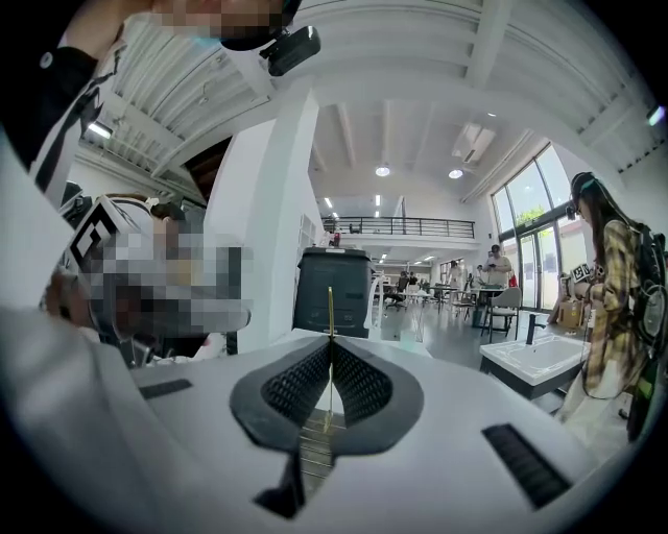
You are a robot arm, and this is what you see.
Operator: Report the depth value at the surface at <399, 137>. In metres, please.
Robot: Somewhere near 4.083m.
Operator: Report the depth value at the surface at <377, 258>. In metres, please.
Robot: Somewhere near 6.766m.
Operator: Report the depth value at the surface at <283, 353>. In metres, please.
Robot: Somewhere near 0.076m.
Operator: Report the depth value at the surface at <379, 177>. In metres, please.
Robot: Somewhere near 5.811m.
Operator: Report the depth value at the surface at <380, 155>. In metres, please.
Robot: Somewhere near 5.157m.
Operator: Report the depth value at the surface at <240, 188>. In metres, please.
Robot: Somewhere near 1.407m.
